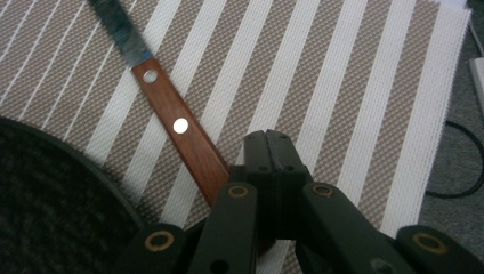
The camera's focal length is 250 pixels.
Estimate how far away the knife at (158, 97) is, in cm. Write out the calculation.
Actual size: about 1.3 cm
Endpoints: (150, 103), (175, 88)
Apparent size = sqrt((175 - 150)^2 + (103 - 88)^2) = 29 px
Distance from the camera = focal length * actual size / apparent size = 250 * 1.3 / 29 = 11.2 cm
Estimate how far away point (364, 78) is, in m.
0.117
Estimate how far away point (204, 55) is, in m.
0.122
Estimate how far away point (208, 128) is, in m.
0.115
